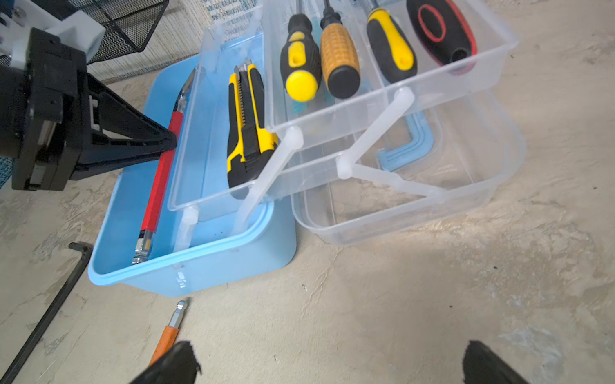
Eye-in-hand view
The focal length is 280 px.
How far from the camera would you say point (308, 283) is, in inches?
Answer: Roughly 9.1 inches from the viewpoint.
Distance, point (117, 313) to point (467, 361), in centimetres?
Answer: Roughly 32.6 centimetres in a straight line.
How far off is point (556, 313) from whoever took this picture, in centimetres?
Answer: I'd estimate 15.9 centimetres.
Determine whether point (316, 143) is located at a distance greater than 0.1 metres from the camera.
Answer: Yes.
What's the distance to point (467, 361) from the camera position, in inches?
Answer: I'd estimate 3.4 inches.
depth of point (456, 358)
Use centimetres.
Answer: Maybe 16.7 centimetres.
